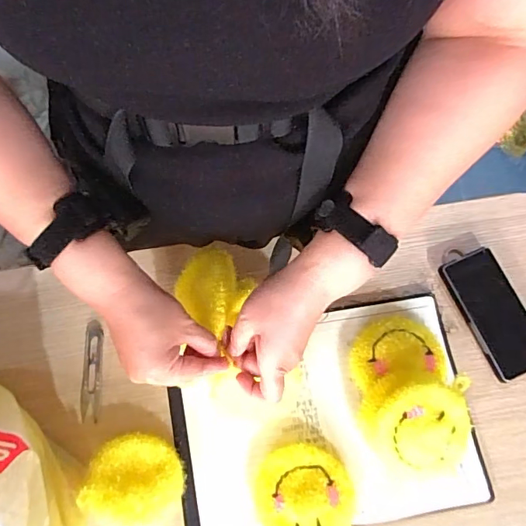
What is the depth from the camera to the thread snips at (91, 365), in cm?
59.0
